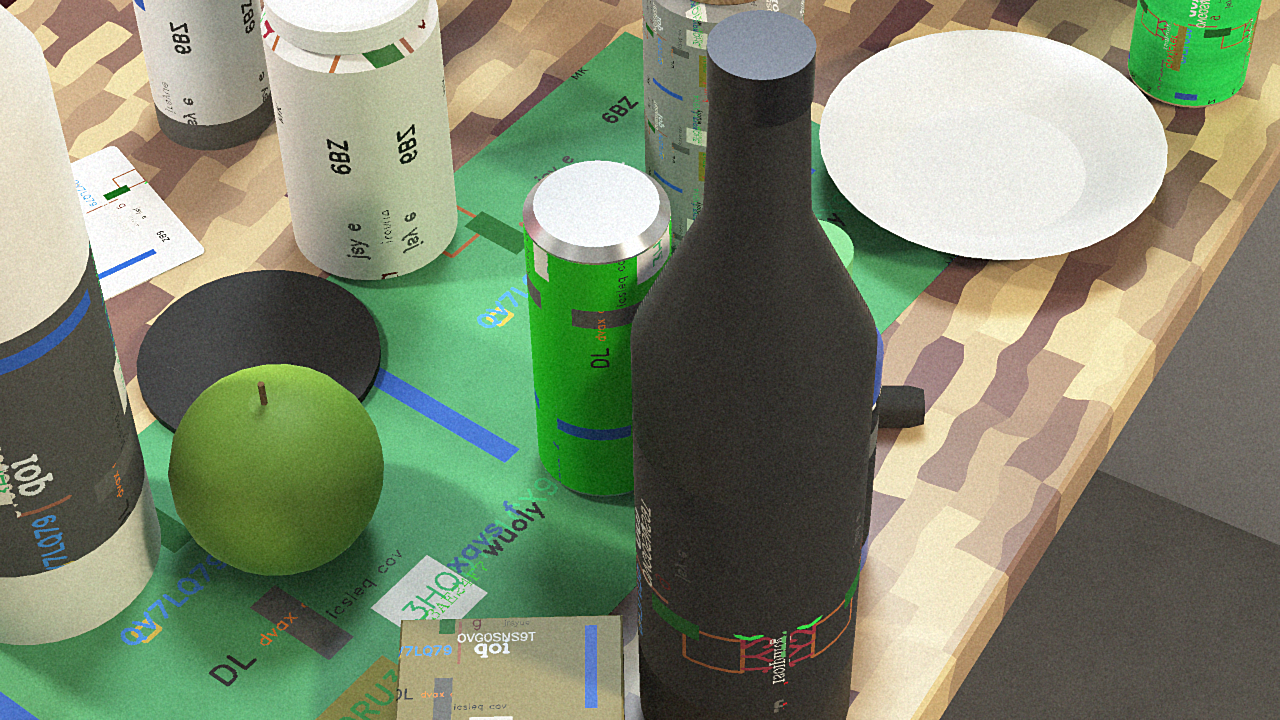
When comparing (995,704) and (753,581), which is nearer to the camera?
(753,581)

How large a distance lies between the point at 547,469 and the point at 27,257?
24.5 centimetres

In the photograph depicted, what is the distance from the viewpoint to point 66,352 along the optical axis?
32.49 inches

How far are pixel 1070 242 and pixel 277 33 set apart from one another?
336mm

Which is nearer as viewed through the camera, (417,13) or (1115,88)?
(417,13)

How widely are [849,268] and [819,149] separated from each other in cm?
27.9

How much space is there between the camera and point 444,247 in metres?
1.042

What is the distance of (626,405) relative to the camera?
3.001ft

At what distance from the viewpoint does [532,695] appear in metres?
0.856

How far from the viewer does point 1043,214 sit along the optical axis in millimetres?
1055

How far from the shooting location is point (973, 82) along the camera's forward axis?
3.634ft

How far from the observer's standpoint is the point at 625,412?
917mm

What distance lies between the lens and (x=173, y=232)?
1061 millimetres

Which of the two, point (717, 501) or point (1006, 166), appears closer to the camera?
point (717, 501)

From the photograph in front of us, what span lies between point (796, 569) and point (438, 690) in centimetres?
15.0

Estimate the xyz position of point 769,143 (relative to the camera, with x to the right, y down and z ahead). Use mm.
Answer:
(36, -60, 679)

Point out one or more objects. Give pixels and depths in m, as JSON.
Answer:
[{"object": "card", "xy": [128, 223], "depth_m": 1.066}, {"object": "coaster", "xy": [254, 336], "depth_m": 1.012}]

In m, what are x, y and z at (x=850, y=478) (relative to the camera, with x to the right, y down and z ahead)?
(0.066, 0.037, 0.769)
